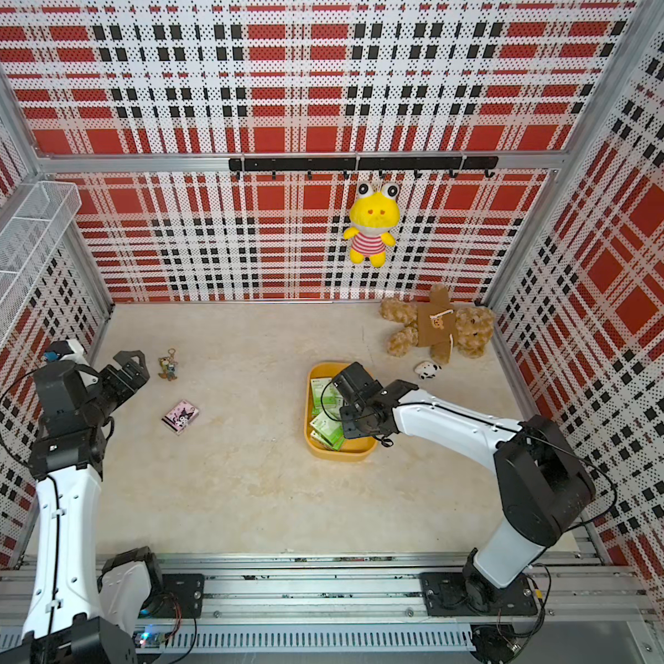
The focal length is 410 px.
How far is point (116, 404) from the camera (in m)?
0.68
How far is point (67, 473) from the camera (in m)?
0.50
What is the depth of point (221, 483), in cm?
90.0
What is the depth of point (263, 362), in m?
1.10
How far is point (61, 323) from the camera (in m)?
1.05
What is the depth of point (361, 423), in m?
0.75
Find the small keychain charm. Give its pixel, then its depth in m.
(169, 370), 1.070 m
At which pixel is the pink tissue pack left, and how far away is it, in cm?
(183, 414), 97.1 cm
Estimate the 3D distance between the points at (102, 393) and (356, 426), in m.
0.47
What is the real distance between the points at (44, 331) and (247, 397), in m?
0.51
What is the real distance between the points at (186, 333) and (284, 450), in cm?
46.2
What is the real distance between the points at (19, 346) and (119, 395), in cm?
36.2
